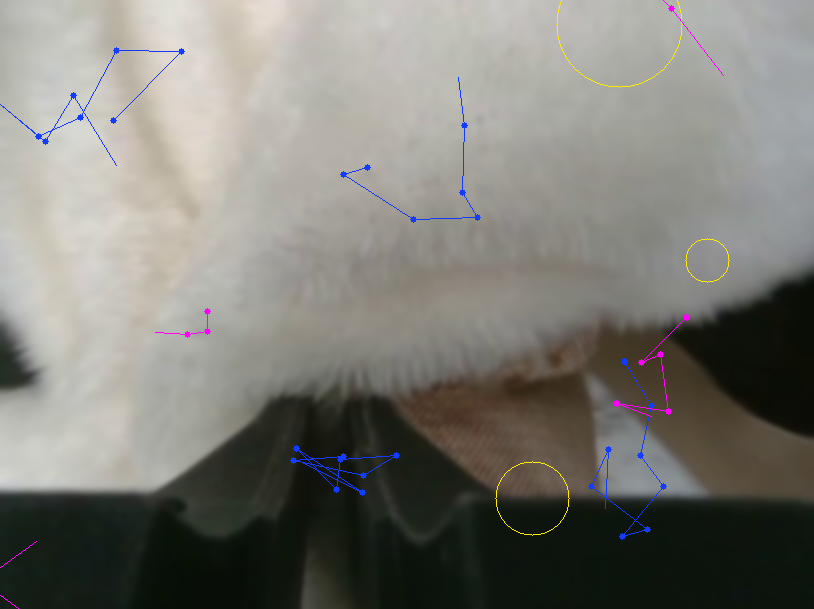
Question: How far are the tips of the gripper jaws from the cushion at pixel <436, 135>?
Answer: 59 millimeters

